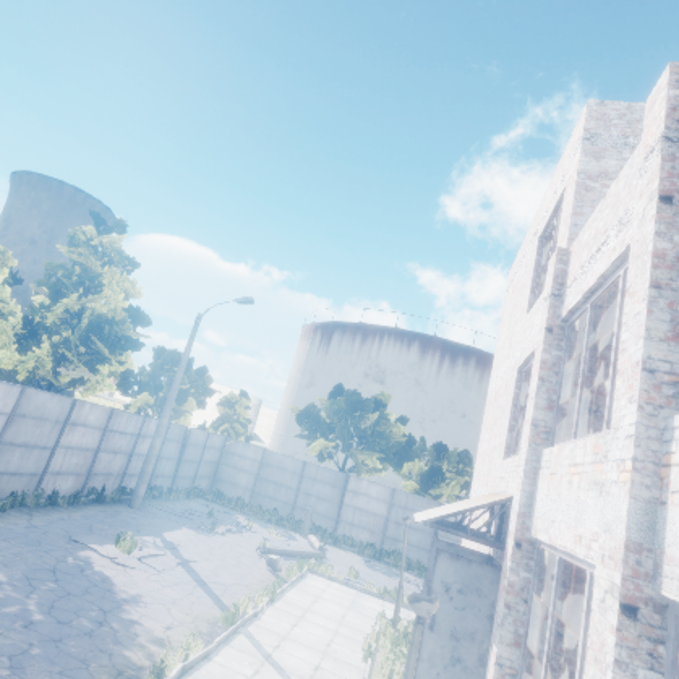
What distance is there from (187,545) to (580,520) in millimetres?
16120

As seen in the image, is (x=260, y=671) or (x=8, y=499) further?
(x=8, y=499)

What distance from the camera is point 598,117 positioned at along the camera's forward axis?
10.6 meters

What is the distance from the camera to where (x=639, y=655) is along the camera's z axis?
14.0 feet

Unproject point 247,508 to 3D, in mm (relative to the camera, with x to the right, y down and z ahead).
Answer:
(-5688, 9858, 31382)

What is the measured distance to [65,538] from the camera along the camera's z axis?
15031mm

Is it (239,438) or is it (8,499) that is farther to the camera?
(239,438)

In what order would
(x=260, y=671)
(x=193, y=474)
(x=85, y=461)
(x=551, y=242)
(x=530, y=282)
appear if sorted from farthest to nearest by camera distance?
(x=193, y=474)
(x=85, y=461)
(x=530, y=282)
(x=551, y=242)
(x=260, y=671)

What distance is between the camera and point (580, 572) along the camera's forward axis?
355 inches

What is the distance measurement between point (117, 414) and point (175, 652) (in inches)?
553

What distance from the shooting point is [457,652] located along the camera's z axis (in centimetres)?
968

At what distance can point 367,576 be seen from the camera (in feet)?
79.7

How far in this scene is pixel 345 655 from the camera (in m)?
13.6

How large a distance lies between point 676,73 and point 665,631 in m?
5.00

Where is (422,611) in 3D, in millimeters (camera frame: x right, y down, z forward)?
(743, 2579, 5372)

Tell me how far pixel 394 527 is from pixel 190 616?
22.4 m

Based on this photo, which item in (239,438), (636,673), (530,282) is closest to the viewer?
(636,673)

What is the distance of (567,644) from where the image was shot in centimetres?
882

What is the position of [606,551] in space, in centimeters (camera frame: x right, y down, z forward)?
(217, 173, 478)

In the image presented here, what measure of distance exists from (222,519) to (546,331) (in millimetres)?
21714

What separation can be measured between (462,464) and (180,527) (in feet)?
79.5

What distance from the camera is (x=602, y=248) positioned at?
753cm

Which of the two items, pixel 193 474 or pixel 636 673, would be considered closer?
pixel 636 673
